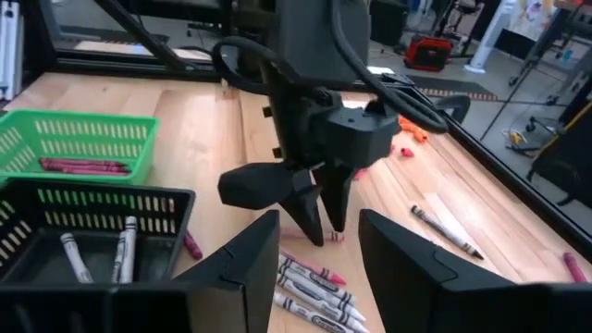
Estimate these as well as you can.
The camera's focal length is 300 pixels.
How far away does the spot at [376, 158] sit from the point where this was shot? No need to be exact. Answer: About 24 cm.
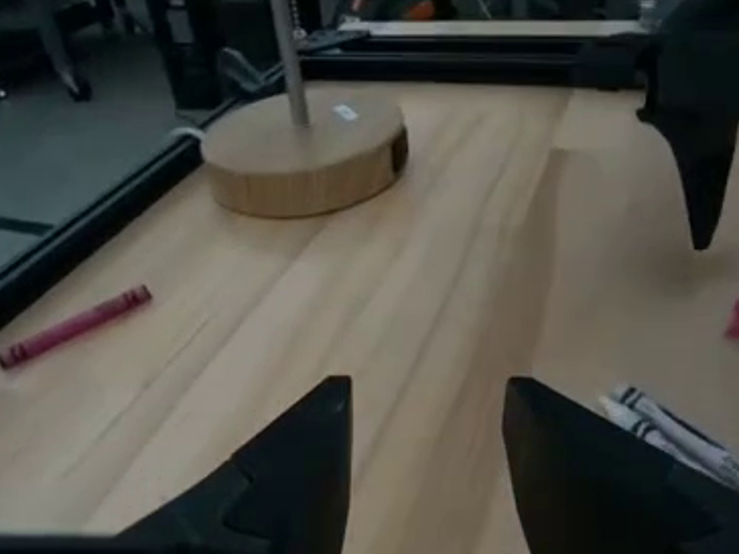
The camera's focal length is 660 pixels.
How far away does the spot at [459, 47] sit from the point where this was shot? No need to be exact. Answer: About 61 cm.
